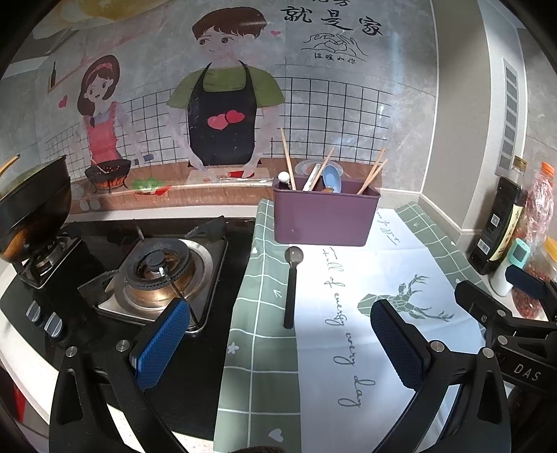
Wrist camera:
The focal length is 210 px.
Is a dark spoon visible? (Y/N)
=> Y.
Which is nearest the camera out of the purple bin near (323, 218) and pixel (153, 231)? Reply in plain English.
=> It's the purple bin near (323, 218).
